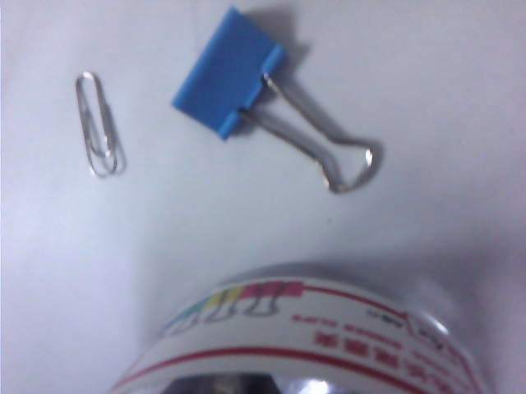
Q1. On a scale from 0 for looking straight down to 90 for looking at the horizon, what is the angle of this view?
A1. 16 deg

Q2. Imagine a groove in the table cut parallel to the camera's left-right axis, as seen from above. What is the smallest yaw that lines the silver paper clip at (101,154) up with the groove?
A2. 84 deg

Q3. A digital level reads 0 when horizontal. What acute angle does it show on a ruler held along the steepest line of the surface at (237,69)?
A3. 20 deg

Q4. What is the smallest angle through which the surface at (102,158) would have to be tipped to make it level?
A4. 2 deg

